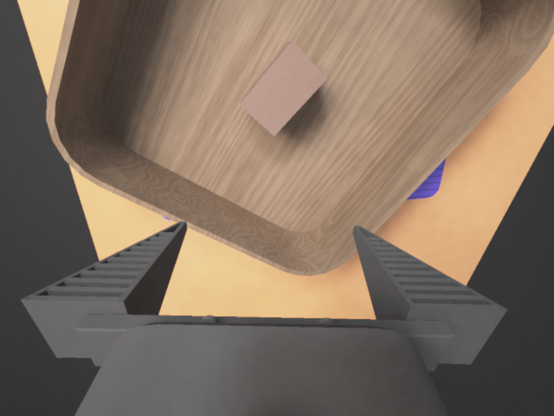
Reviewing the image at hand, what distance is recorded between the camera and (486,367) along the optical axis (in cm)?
177.2

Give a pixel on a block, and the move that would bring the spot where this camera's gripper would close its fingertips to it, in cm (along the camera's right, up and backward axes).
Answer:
(282,88), offset (0.8, 10.6, -7.8)

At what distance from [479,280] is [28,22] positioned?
1763mm

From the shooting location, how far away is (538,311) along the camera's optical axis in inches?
60.00

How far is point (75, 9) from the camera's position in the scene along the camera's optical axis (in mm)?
176

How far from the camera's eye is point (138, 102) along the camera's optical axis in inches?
10.71

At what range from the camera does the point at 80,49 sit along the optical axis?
199mm

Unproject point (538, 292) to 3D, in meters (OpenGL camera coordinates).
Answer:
(1.363, -0.439, -1.450)

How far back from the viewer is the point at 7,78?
89.1 centimetres

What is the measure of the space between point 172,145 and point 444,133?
0.851ft

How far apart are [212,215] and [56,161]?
107.0 cm

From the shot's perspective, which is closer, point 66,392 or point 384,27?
point 384,27

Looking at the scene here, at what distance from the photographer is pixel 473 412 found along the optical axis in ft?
6.740

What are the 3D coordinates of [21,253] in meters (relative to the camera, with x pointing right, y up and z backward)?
(-1.128, -0.200, -1.229)

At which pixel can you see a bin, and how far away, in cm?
(338, 152), 30.3 cm

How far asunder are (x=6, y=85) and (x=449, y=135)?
126.3cm

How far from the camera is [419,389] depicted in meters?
0.064

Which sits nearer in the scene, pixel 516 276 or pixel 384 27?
pixel 384 27

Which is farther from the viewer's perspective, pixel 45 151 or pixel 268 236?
pixel 45 151
